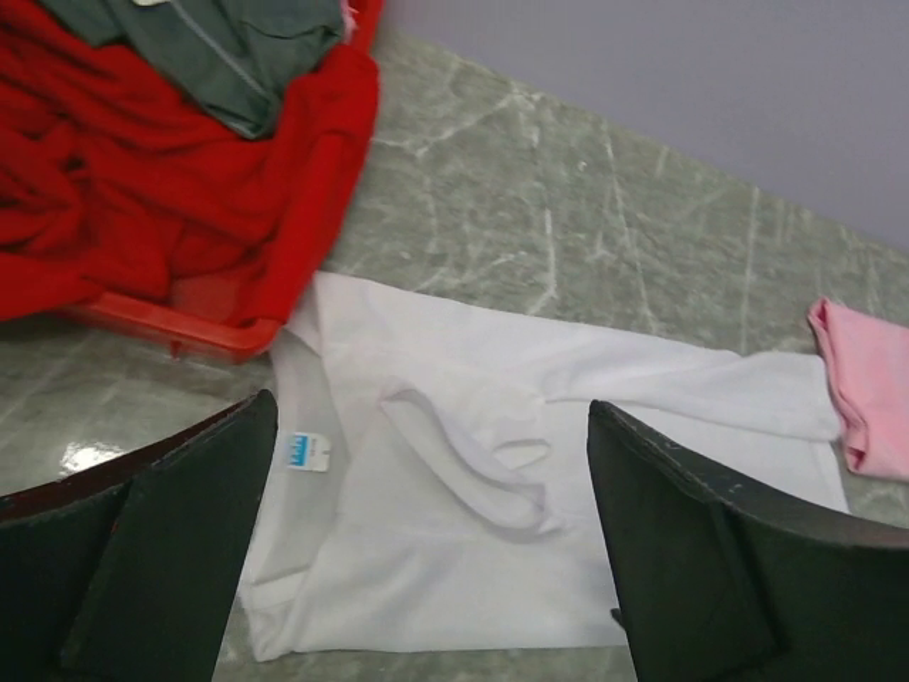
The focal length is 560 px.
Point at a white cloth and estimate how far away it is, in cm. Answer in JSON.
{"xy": [446, 532], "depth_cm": 40.2}
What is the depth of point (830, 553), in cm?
5.4
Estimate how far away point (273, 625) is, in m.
0.338
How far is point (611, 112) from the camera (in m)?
0.656
